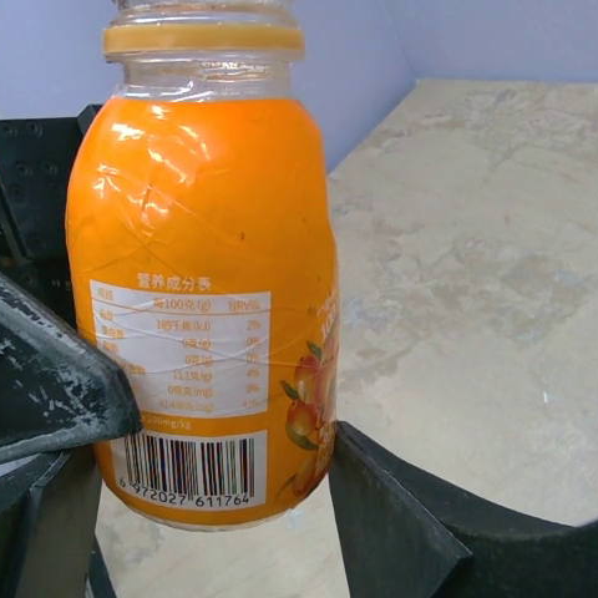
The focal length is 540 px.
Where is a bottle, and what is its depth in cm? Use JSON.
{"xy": [198, 231], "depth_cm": 9.3}
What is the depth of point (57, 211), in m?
0.185
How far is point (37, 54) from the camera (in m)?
0.571
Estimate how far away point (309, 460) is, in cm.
11.3
